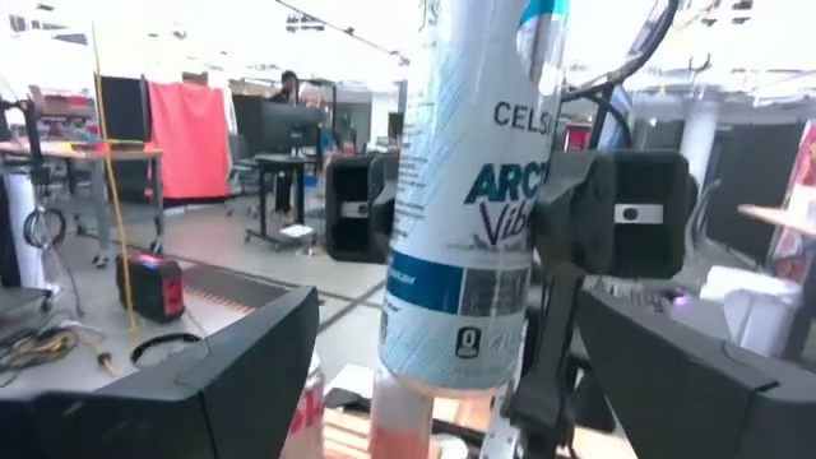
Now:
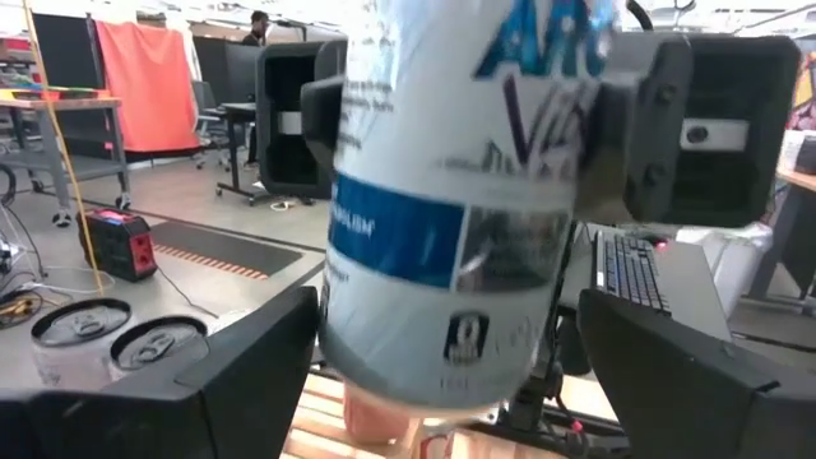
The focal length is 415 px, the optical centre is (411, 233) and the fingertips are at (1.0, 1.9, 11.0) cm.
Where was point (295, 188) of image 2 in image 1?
[355, 258]
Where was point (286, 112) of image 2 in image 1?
[347, 202]
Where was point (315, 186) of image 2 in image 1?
[368, 254]
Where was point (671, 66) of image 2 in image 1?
[600, 174]
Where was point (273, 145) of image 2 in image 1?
[337, 224]
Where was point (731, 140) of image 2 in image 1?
[653, 217]
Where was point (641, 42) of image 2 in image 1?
[583, 158]
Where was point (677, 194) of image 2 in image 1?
[617, 254]
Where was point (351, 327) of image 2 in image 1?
[401, 338]
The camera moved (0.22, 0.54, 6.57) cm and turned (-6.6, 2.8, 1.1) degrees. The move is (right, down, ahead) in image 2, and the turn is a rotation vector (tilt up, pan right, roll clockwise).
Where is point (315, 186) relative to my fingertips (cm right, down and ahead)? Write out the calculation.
Match in image 1: (368, 254)
Lens distortion: small
With the camera's turn undone = (368, 254) rotated by (6.6, -2.8, -1.1) degrees = (347, 207)
Disparity in x = 347 - 315 = 32 px
Pixels from centre = 347 - 411 = -64 px
Depth = (focal length * move right - pixels from centre * move ahead) / disparity = (415 * 0.22 - (-64) * 6.57) / 32 = (91.3 - (-420.48)) / 32 = 511.78 / 32 = 16.0 cm
Right of the camera = (x - centre x) * depth / focal length = (315 - 411) * 16.0 / 415 = -3.7 cm
Down from the camera = (y - centre y) * depth / focal length = (186 - 233) * 16.0 / 415 = -1.8 cm
Offset = (right, down, depth) - fingertips = (-3.7, -1.8, 16.0) - (1.0, 1.9, 11.0) = (-4.7, -3.7, 5.0) cm
Would closing now pinch that exact spot? no
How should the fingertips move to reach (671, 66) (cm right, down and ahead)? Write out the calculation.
Match in image 1: (600, 174)
Lens distortion: small
With the camera's turn undone = (600, 174) rotated by (6.6, -2.8, -1.1) degrees = (579, 122)
Disparity in x = 579 - 671 = -92 px
Pixels from centre = 579 - 411 = 168 px
Depth = (focal length * move right - pixels from centre * move ahead) / disparity = (415 * 0.22 - 168 * 6.57) / (-92) = (91.3 - 1103.76) / (-92) = -1012.46 / (-92) = 11.0 cm
Right of the camera = (x - centre x) * depth / focal length = (671 - 411) * 11.0 / 415 = 6.9 cm
Down from the camera = (y - centre y) * depth / focal length = (66 - 233) * 11.0 / 415 = -4.4 cm
Offset = (right, down, depth) - fingertips = (6.9, -4.4, 11.0) - (1.0, 1.9, 11.0) = (5.9, -6.3, 0.0) cm
Would closing now pinch that exact spot? no
